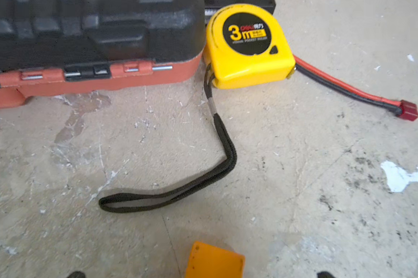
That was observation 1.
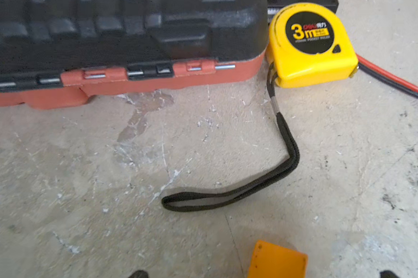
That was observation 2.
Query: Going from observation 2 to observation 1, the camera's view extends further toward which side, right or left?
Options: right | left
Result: right
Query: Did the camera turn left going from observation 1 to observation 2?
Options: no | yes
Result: yes
